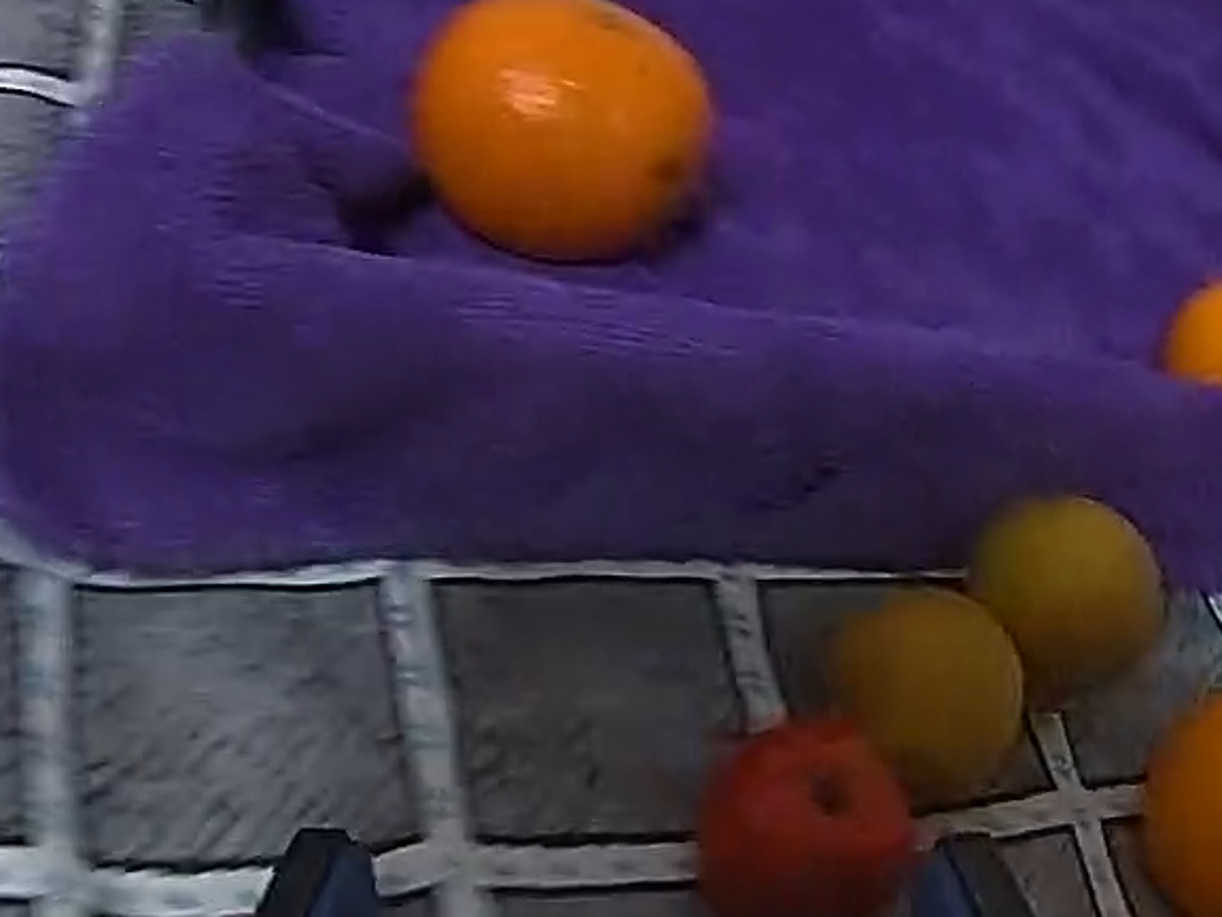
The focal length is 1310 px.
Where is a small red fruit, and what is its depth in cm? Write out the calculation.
Pixel: (802, 841)
Edge pixels: (699, 866), (907, 804)
Span in pixels = √((907 - 699)² + (866 - 804)²) = 217 px
Physical span ≈ 2.3 cm
Depth = focal length × physical span / span in pixels = 1310 × 2.3 / 217 = 13.9 cm
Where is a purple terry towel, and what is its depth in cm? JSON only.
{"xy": [1027, 85], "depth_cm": 26.5}
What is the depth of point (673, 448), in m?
0.146
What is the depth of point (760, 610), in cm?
16.3
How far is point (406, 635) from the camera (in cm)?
14.4
